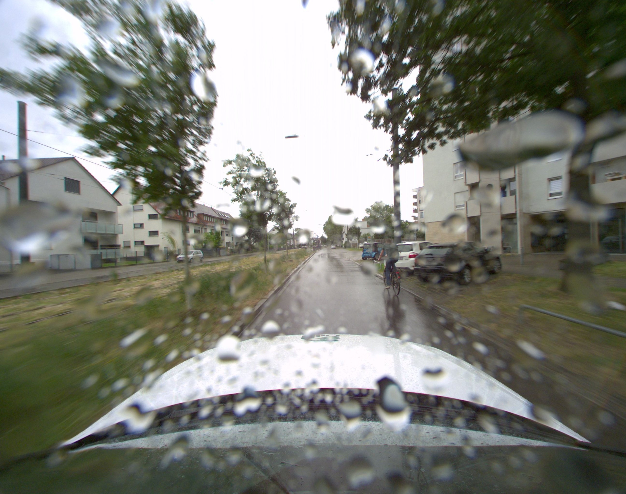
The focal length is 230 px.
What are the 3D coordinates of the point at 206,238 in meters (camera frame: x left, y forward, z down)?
(19.31, 40.65, -1.29)

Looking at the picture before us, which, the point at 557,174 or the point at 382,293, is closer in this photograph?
the point at 382,293

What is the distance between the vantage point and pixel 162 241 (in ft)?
118

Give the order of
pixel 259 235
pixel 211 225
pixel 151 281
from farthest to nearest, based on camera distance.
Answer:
pixel 259 235 → pixel 211 225 → pixel 151 281

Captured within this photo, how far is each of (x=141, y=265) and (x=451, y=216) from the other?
31124mm

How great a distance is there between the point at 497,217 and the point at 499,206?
88cm

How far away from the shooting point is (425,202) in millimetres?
23613

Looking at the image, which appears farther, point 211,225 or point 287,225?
point 211,225

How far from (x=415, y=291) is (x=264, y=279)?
17.9 feet

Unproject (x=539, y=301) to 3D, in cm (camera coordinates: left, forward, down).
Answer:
(-430, 453, 108)

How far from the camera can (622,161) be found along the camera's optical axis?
14151 mm

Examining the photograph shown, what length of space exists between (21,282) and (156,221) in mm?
24410

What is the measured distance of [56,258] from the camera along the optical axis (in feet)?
66.1

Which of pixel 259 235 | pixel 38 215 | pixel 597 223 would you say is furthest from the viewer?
pixel 259 235

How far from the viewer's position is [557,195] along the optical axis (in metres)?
16.7

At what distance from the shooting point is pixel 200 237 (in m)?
40.0

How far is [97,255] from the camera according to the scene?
20713mm

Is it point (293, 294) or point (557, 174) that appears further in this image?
point (557, 174)

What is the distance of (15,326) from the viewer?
5.04m

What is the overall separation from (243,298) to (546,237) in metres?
25.1

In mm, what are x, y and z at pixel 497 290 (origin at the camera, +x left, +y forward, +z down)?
(-4572, 5934, 1119)

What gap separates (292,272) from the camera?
477 inches

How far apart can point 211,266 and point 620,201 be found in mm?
28036
